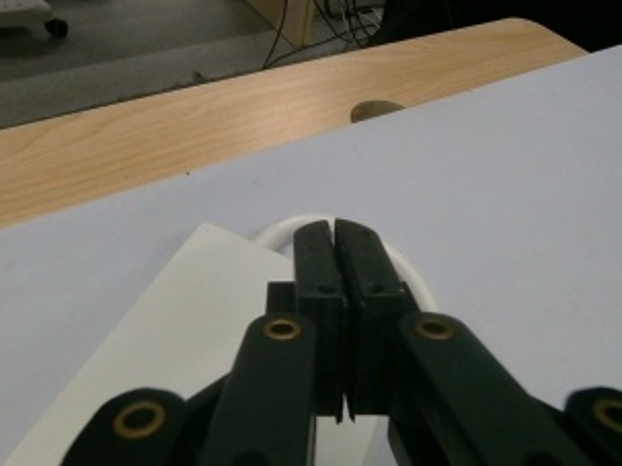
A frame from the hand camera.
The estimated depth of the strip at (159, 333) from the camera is 137 mm.
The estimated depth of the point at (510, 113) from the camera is 292 mm.
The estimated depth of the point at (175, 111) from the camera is 279 mm.
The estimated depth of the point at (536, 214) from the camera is 236 mm.
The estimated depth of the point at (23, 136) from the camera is 245 mm.
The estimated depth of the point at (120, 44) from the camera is 1426 mm.
